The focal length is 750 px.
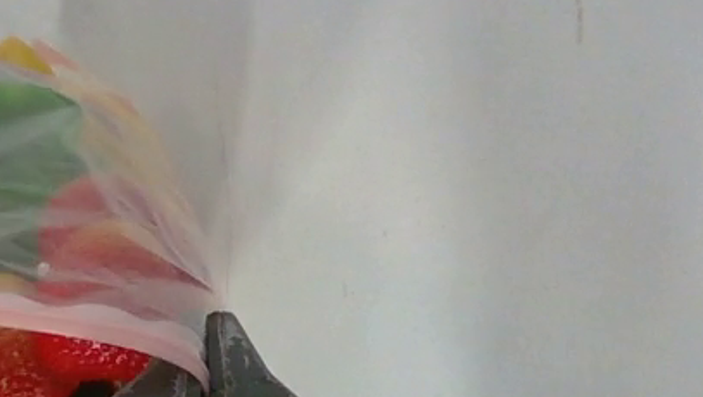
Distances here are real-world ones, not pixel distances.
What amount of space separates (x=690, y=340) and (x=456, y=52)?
0.637ft

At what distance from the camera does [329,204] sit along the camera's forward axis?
0.434 m

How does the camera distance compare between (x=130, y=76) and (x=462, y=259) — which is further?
(x=130, y=76)

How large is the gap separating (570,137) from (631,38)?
0.062m

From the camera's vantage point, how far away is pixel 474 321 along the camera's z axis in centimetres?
41.8

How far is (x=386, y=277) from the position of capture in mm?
425

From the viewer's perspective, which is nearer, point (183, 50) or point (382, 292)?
point (382, 292)

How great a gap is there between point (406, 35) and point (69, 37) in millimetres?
212

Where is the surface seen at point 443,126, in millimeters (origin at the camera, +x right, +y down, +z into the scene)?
(49, -40, 438)

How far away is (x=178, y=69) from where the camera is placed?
454 millimetres

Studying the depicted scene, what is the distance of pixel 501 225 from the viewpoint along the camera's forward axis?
1.397 feet

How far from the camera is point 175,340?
12.0cm

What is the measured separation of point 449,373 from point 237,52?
0.224 meters

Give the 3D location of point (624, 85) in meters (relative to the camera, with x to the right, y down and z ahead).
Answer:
(0.142, -0.060, 0.435)

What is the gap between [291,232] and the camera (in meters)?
0.432

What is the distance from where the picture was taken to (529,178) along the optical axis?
430 mm

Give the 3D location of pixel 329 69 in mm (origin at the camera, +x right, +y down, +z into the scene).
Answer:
(-15, -75, 448)

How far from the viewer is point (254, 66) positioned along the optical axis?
45.1cm

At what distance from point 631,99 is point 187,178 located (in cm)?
24.8
